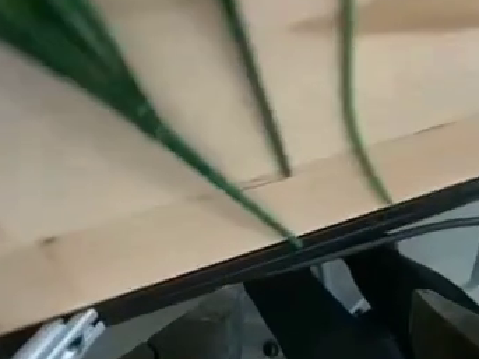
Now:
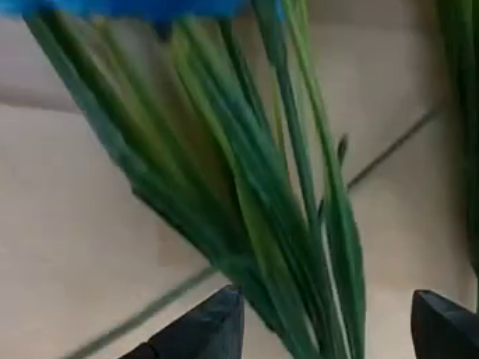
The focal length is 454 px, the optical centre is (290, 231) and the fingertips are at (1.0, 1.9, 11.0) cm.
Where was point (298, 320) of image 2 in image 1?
[78, 62]
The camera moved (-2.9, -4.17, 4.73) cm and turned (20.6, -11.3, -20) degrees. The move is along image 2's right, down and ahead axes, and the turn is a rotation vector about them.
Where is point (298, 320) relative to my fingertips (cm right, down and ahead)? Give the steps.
Same point in image 1: (78, 62)
Lens distortion: small
Without the rotation = (78, 62) rotated by (-20.6, 11.3, 20) degrees = (224, 196)
Shift in y = 196 − 320 = -124 px
Pixels from centre = 196 − 231 = -35 px
Depth = (focal length × move down − pixels from centre × move ahead) / shift = (454 × (-4.17) − (-35) × 4.73) / (-124) = (-1893.18 − (-165.55)) / (-124) = -1727.63 / (-124) = 13.9 cm
Right of the camera = (x − centre x) × depth / focal length = (298 − 290) × 13.9 / 454 = 0.2 cm
Down from the camera = (y − centre y) × depth / focal length = (320 − 231) × 13.9 / 454 = 2.7 cm
From the fingertips = (right, down, depth) − fingertips = (0.2, 2.7, 13.9) − (1.0, 1.9, 11.0) = (-0.8, 0.8, 2.9) cm
Is that point where the fingertips would close? no
